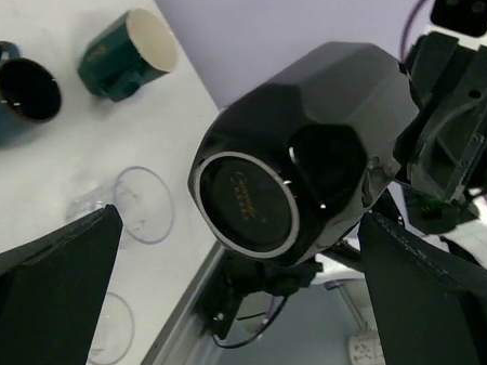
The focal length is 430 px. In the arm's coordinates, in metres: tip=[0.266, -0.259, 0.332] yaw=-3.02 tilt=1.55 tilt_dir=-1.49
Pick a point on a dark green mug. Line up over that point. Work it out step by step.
Dark green mug: at (127, 51)
Where the gripper would land: left of the picture
Gap right in the picture ≈ 0.057 m
Gap up in the picture ≈ 0.316 m
Picture right, in the arm's axes = (cos(yaw), sin(yaw)) = (cos(-3.02), sin(-3.02)) = (-0.993, -0.121)
Picture up, in the arm's axes = (-sin(yaw), cos(yaw)) = (0.121, -0.993)
Move = gap right × picture right + gap up × picture up = 0.057 × (-0.993, -0.121) + 0.316 × (0.121, -0.993) = (-0.018, -0.321) m
Goal = tip + move = (0.266, -0.259) + (-0.018, -0.321) = (0.248, -0.580) m
Length of the move = √((-0.018)² + (-0.321)²) = 0.322 m
Already lined up (within 0.02 m)? 0.322 ≥ 0.02, so no
